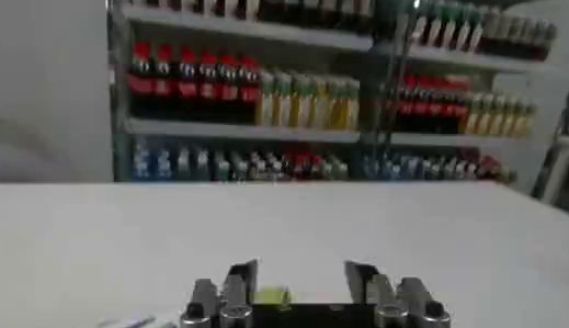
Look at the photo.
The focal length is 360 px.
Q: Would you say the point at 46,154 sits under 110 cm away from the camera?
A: No
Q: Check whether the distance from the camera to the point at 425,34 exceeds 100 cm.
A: Yes
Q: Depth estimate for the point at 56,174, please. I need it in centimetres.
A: Roughly 174.2 cm
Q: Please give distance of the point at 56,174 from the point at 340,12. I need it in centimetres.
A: Roughly 150.2 cm
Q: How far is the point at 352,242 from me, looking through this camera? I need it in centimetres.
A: Roughly 47.2 cm
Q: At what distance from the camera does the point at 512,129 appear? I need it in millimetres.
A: Roughly 1789 mm
